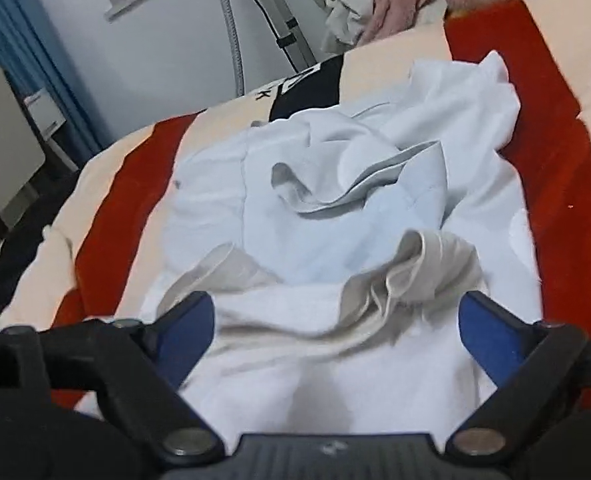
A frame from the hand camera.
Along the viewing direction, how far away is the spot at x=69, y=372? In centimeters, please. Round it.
9 cm.
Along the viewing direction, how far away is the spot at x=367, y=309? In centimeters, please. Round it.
23 cm.
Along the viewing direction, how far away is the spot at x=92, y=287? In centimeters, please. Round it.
43 cm.
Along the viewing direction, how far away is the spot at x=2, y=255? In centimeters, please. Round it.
56 cm.
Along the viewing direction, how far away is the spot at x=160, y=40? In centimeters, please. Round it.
166 cm.
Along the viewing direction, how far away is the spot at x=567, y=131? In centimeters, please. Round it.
29 cm.
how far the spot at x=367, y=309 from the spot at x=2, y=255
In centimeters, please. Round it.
53 cm.
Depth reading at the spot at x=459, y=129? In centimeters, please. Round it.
32 cm.
